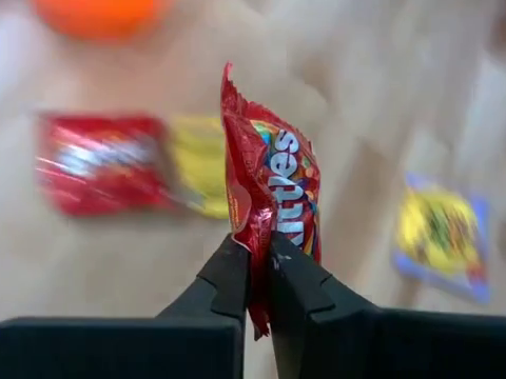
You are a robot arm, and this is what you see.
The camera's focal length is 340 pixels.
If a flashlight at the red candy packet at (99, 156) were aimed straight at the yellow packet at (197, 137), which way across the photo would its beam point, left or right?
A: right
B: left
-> A: right
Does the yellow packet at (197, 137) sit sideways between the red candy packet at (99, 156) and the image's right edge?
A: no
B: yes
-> B: yes
